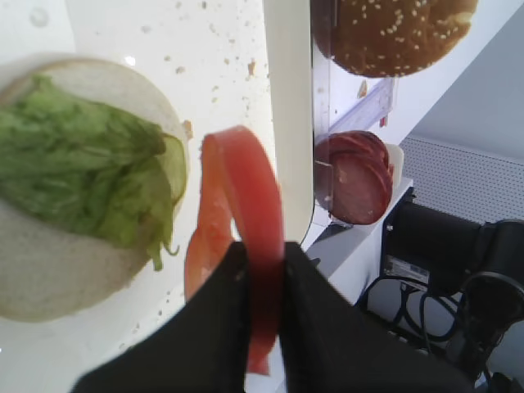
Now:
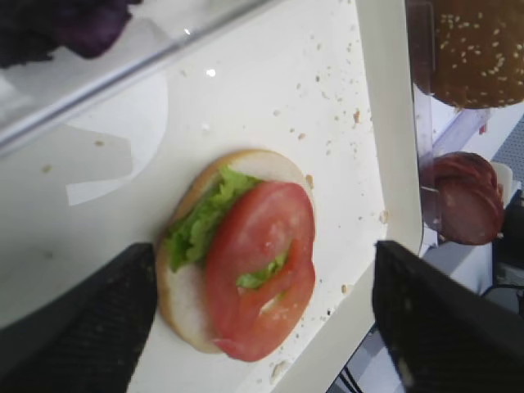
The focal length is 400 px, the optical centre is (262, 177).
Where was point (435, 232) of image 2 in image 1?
[325, 211]
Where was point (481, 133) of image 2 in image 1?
[381, 125]
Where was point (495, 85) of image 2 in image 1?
[393, 48]
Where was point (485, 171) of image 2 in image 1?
[379, 150]
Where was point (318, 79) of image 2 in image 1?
[205, 5]
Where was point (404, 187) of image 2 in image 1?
[298, 158]
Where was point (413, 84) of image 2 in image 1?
[313, 39]
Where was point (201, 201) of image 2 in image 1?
[11, 104]
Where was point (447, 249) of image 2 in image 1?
[338, 240]
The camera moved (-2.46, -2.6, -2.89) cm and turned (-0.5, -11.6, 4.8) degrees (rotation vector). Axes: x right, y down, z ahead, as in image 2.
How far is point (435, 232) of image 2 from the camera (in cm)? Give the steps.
Same point in image 1: (325, 211)
Lens distortion: small
With the camera's turn undone = (325, 211) rotated by (0.5, 11.6, -4.8) degrees = (414, 200)
Parallax in y = 200 - 232 = -32 px
Pixels from centre = 200 - 177 = 23 px
Depth = (focal length * move down - pixels from centre * move ahead) / parallax = (400 * (-2.6) - 23 * (-2.89)) / (-32) = (-1040 - (-66.47)) / (-32) = -973.53 / (-32) = 30.4 cm
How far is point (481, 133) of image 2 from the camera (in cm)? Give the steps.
Same point in image 1: (381, 125)
Lens distortion: small
With the camera's turn undone = (381, 125) rotated by (0.5, 11.6, -4.8) degrees = (471, 103)
Parallax in y = 103 - 133 = -30 px
Pixels from centre = 103 - 177 = -74 px
Depth = (focal length * move down - pixels from centre * move ahead) / parallax = (400 * (-2.6) - (-74) * (-2.89)) / (-30) = (-1040 - 213.86) / (-30) = -1253.86 / (-30) = 41.8 cm
